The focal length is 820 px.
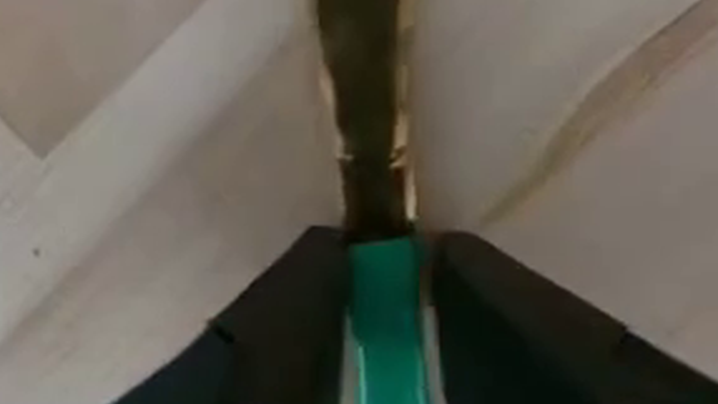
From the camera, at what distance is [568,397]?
0.064m

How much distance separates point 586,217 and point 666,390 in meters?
0.040

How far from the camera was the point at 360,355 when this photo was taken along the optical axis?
102 millimetres

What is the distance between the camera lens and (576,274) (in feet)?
0.347

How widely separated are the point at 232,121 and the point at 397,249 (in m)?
0.026

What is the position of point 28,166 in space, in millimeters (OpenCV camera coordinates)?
(-42, -4, 100)

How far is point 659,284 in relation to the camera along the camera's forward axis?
106 millimetres

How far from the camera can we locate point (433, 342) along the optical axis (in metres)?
0.103

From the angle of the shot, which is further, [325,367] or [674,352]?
[674,352]

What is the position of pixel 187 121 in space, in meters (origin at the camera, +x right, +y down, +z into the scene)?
(-0.022, -0.010, 0.100)

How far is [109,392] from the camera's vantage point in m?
0.107

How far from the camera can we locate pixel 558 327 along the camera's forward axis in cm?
7.6

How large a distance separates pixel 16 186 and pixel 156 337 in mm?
27

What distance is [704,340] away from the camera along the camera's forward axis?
0.108 m

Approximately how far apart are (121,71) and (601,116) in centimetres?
5.9

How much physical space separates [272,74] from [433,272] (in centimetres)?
3.1

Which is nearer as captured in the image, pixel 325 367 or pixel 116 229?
pixel 325 367

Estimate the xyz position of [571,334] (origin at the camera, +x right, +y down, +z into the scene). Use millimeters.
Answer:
(18, 12, 75)

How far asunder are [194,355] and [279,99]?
0.130 feet

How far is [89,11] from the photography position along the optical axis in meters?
0.096
